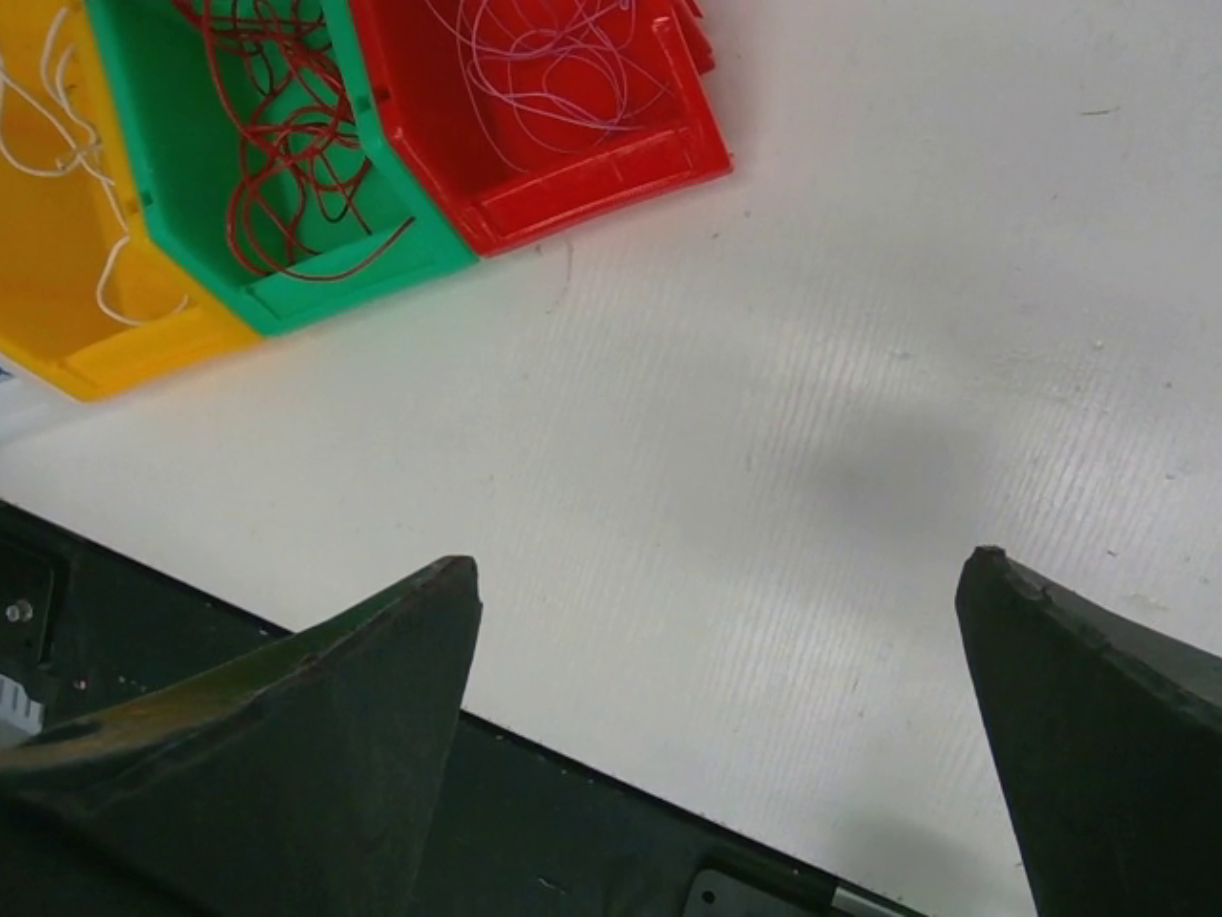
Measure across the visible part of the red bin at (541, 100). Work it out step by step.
Physical span ≈ 12.1 cm
Opposite edges: (386, 133), (700, 81)
Apparent span = √((700 − 386)² + (133 − 81)²) = 318 px
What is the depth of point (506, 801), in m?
0.420
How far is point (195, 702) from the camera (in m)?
0.081
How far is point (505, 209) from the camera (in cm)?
34.6
